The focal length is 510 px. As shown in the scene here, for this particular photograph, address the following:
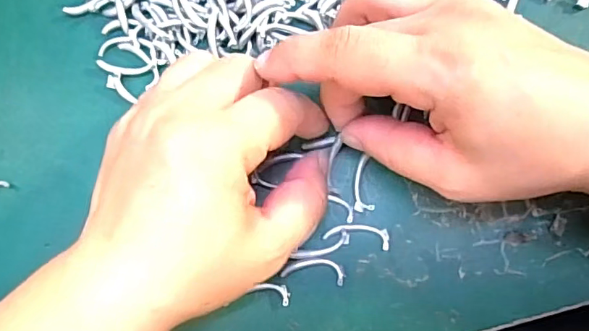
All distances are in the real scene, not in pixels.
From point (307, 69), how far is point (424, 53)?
0.041 metres

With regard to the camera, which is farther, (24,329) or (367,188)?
(367,188)

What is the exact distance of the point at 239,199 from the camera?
18.2 cm

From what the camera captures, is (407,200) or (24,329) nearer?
(24,329)

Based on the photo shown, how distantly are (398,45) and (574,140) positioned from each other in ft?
0.219

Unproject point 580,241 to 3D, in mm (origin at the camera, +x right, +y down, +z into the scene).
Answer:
(128, 34, 230)

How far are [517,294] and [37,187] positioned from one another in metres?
0.227

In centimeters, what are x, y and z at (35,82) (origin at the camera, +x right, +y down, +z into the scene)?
(-12.8, -4.1, 25.4)

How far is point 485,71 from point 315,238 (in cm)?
11.0

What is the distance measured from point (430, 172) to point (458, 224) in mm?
49

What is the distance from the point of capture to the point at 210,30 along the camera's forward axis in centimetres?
24.1

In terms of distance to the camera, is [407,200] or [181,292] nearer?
[181,292]

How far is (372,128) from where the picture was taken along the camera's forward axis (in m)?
0.212

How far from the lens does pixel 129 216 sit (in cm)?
18.2

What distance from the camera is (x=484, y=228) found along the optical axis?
232 millimetres

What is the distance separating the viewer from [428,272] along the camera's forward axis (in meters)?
0.231

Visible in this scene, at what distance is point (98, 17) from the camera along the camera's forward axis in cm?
25.6

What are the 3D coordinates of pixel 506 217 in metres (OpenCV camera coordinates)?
(0.096, 0.024, 0.232)

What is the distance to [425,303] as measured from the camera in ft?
0.751

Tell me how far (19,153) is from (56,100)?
31 mm

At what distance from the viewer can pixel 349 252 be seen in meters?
0.233
